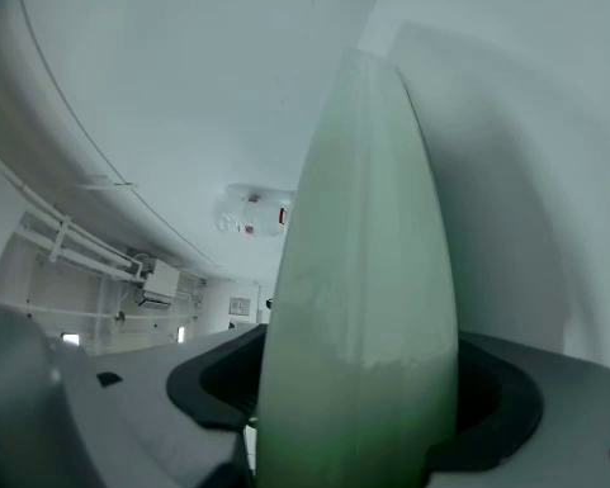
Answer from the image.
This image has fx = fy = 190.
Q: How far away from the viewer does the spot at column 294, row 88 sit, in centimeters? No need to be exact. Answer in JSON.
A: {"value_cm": 58}
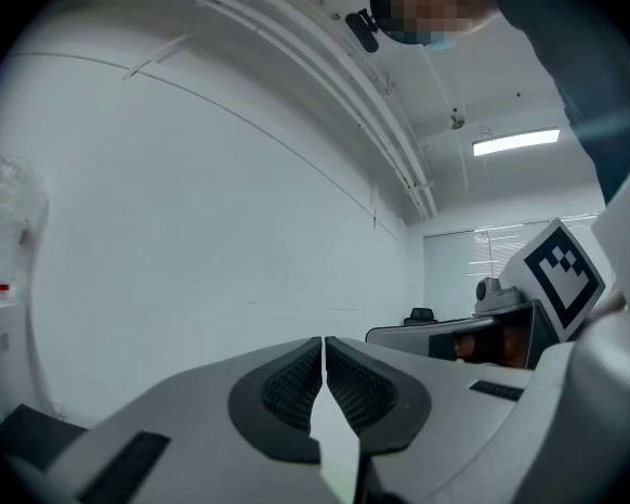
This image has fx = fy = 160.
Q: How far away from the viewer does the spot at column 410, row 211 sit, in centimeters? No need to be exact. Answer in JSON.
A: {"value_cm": 219}
